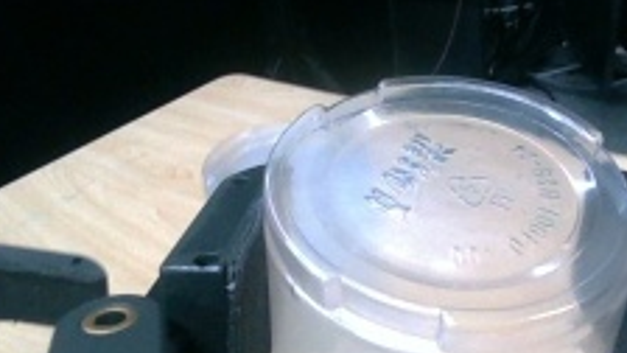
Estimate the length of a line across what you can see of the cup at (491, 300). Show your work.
True size ≈ 4.4 cm
Opposite edges: (268, 298), (621, 302)
Size in pixels = sqrt((621 - 268)^2 + (302 - 298)^2) = 353 px
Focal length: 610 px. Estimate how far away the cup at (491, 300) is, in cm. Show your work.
Distance = focal length * true size / size in pixels = 610 * 4.4 / 353 = 7.6 cm
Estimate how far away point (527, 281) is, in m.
0.072
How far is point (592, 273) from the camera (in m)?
0.073
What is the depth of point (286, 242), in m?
0.075
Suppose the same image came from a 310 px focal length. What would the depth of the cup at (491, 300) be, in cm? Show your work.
Distance = focal length * true size / size in pixels = 310 * 4.4 / 353 = 3.9 cm
